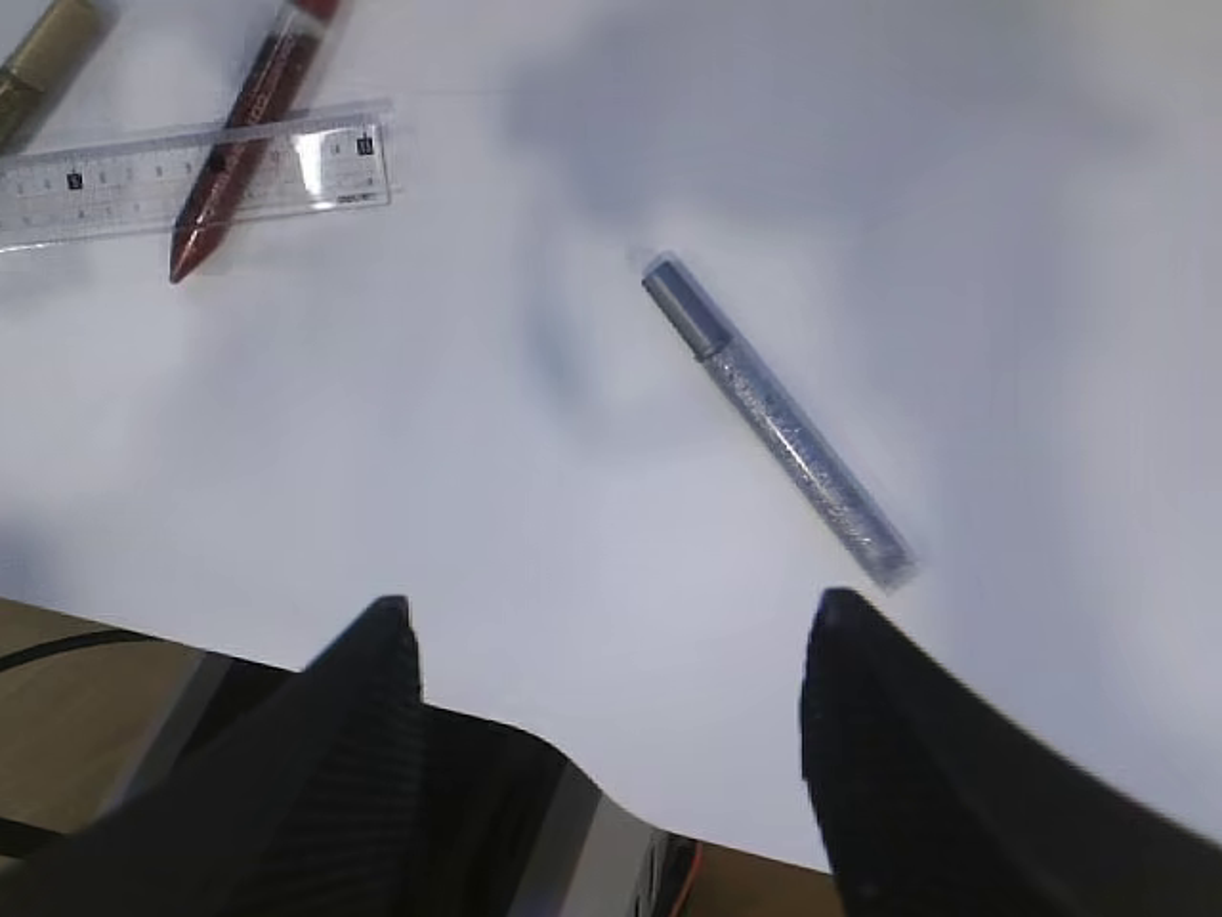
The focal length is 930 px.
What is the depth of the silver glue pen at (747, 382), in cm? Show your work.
Physical size ~ 13.2 cm
Edges: (652, 262), (904, 580)
Apparent size = sqrt((904 - 652)**2 + (580 - 262)**2) = 406 px
Distance from the camera = focal length * physical size / apparent size = 930 * 13.2 / 406 = 30.2 cm
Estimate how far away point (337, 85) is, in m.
0.307
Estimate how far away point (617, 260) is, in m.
0.305
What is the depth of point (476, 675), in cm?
33.8
